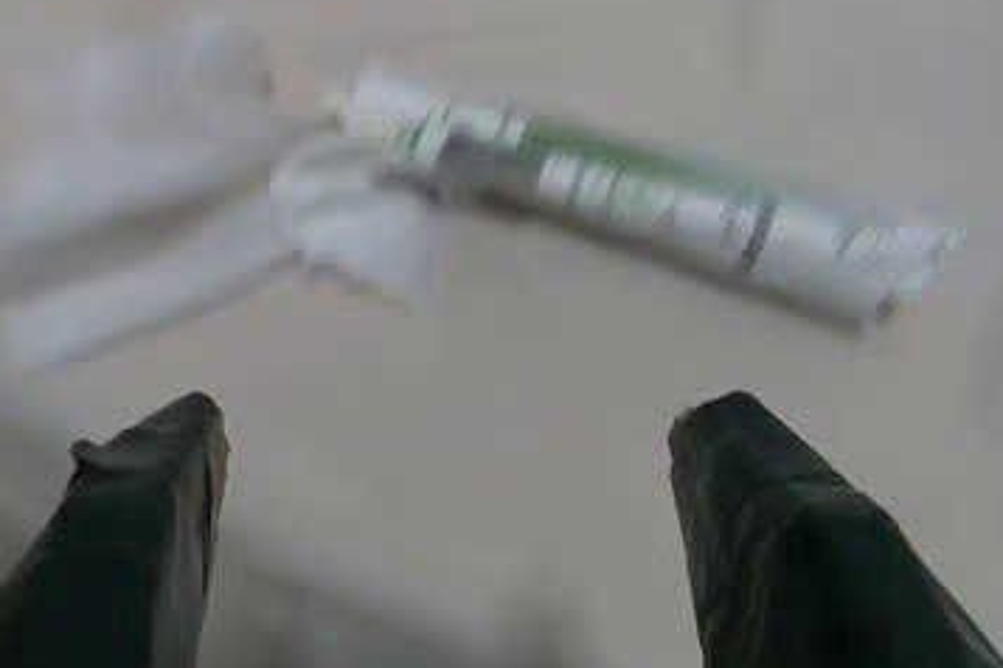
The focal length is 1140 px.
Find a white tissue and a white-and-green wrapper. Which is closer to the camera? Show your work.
White tissue: at (172, 189), depth ≈ 29.0 cm
White-and-green wrapper: at (838, 259), depth ≈ 26.3 cm
Depths: 26.3 < 29.0
Answer: white-and-green wrapper
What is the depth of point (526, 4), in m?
0.317
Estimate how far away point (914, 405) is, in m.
0.250
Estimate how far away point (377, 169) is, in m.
0.288
